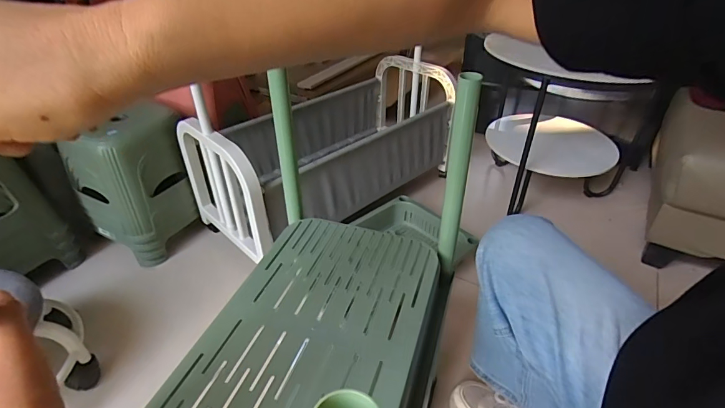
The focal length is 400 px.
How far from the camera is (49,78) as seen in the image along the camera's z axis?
16.3 centimetres

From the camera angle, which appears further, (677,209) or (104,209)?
(104,209)

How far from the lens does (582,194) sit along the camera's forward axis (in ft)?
4.531

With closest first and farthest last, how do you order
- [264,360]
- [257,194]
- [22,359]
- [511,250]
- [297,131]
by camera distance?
[22,359] < [264,360] < [511,250] < [257,194] < [297,131]

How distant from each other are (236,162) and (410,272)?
0.484 m

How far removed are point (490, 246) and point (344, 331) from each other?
8.36 inches

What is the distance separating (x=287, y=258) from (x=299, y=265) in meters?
0.024

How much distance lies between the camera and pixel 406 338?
469mm

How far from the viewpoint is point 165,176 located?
1080 millimetres

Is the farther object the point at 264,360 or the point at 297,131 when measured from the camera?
the point at 297,131

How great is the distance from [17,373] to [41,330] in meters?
0.662

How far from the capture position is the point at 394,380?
0.434 m

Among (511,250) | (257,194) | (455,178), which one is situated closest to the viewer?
(511,250)

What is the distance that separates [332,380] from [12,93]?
0.377m

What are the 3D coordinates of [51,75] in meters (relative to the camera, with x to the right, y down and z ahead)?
(-0.125, -0.052, 0.163)

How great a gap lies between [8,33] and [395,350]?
419 mm

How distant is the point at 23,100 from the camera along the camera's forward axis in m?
0.163

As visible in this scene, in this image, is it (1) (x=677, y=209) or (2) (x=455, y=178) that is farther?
(1) (x=677, y=209)

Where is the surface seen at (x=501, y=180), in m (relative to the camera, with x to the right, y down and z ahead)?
(0.541, -0.091, 1.570)

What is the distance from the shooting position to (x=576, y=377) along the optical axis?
454 mm

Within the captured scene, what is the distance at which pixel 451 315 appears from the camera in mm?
978

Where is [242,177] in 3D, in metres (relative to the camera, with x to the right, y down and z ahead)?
(-0.256, -0.057, 0.864)

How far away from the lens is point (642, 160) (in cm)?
150.9
